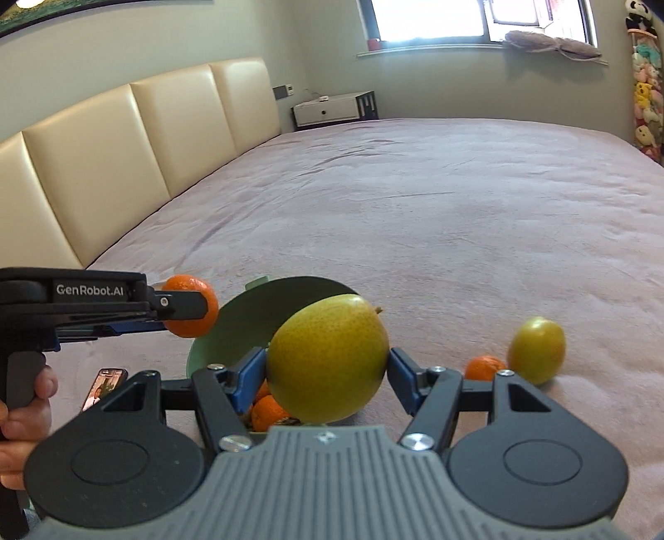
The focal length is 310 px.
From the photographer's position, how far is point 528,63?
1376 millimetres

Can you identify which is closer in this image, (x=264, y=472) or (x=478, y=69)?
(x=264, y=472)

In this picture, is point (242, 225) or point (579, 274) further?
point (242, 225)

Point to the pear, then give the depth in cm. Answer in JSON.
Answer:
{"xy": [328, 357], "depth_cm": 11.6}

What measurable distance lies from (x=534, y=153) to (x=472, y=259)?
0.64 meters

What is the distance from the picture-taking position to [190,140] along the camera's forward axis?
1.14 m

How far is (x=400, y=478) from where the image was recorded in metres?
0.05

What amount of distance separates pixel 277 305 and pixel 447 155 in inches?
29.55

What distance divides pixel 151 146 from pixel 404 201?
0.97 m

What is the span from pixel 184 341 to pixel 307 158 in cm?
87.4

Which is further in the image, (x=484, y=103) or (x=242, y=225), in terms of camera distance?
(x=484, y=103)

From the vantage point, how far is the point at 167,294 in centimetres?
16.8

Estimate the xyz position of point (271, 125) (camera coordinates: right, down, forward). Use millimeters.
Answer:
(-326, -898, 1639)

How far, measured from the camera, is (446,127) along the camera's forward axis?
3.750 feet

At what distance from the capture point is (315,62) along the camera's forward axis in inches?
77.99

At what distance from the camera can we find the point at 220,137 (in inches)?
51.23

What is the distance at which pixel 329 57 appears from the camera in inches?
75.65

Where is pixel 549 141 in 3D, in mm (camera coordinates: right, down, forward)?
(813, -510, 842)
